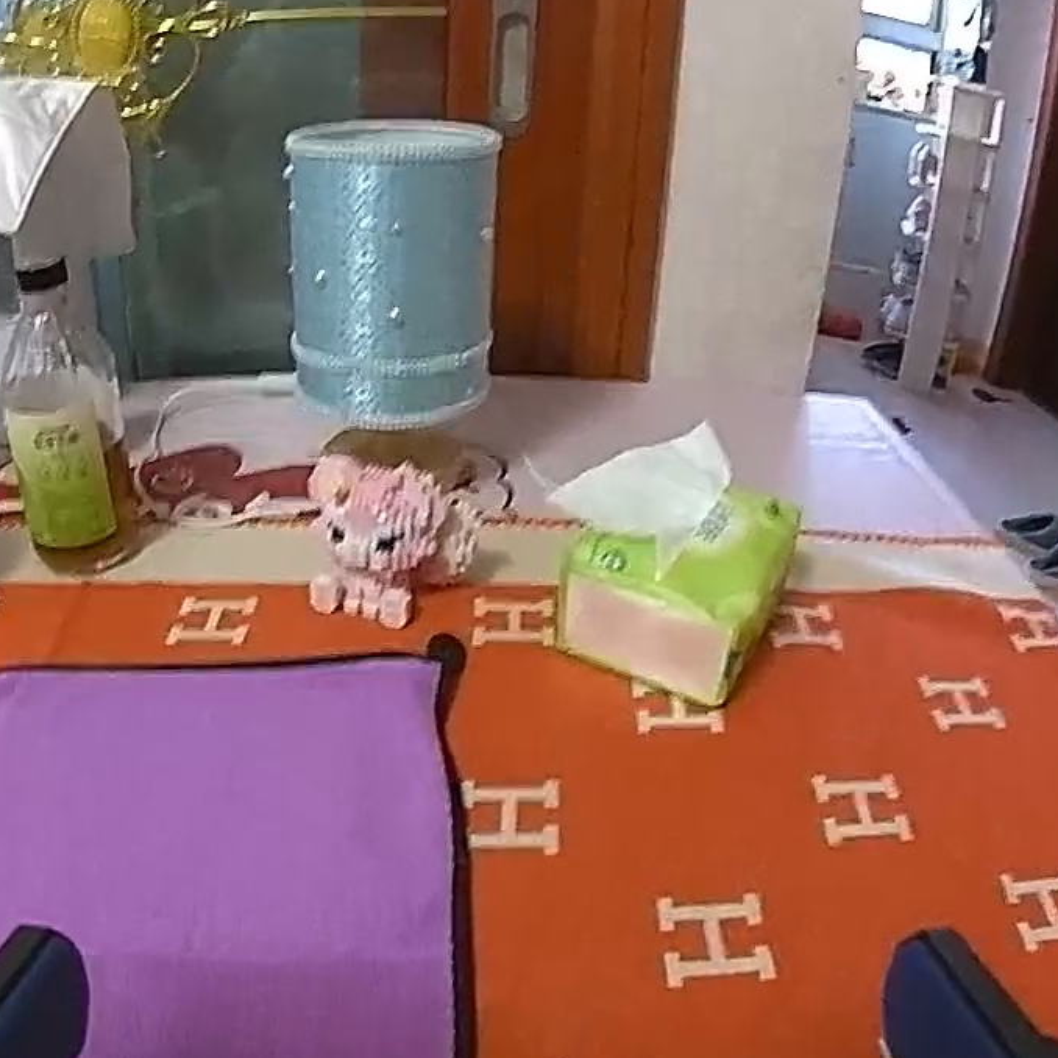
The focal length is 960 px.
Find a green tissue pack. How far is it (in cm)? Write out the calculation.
Position in the image: (684, 620)
Edge pixels: (579, 538), (770, 614)
Apparent size = √((770 - 579)² + (614 - 538)²) = 206 px
Actual size ≈ 10.8 cm
Depth = focal length × actual size / apparent size = 960 × 10.8 / 206 = 50.3 cm
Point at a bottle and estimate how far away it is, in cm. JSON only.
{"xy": [60, 373], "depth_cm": 49.1}
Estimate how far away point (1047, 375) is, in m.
2.837
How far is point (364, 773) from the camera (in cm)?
43.8
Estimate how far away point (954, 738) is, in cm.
47.8
